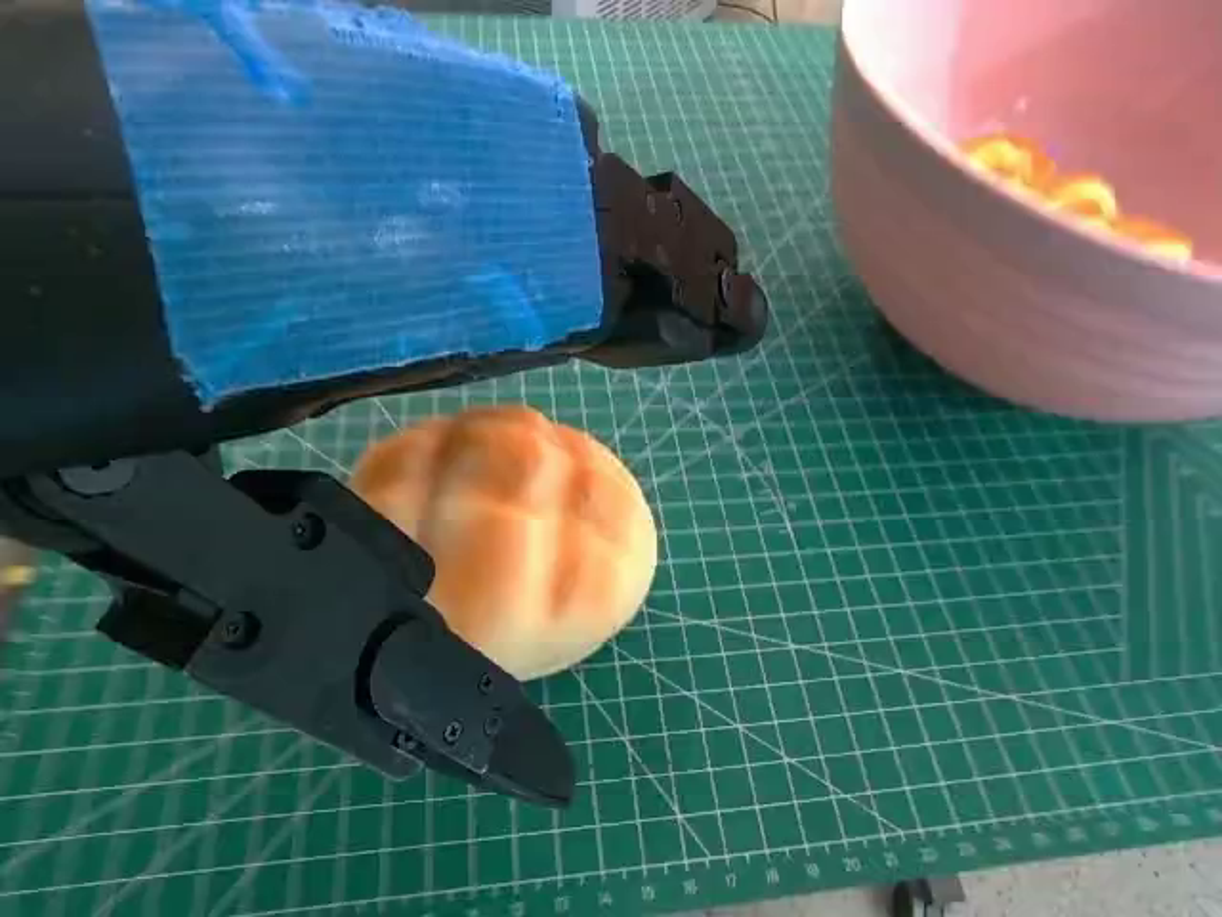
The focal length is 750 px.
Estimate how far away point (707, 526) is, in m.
0.224
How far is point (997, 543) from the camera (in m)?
0.229
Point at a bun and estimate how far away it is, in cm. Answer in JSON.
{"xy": [512, 533], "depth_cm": 15.0}
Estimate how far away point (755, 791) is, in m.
0.180
